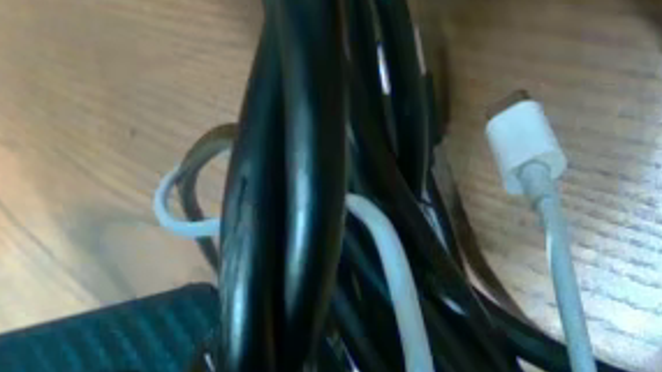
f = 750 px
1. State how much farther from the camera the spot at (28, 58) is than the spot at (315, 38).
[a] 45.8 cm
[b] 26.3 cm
[b]
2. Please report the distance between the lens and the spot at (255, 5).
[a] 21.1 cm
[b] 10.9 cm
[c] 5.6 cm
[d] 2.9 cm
[a]
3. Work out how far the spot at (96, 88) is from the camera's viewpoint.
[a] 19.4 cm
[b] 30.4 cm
[b]
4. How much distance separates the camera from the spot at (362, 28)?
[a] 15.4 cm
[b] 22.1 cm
[a]
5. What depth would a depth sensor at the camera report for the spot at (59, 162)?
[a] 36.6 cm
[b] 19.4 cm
[a]
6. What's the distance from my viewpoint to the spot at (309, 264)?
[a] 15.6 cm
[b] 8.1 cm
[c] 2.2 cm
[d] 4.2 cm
[b]
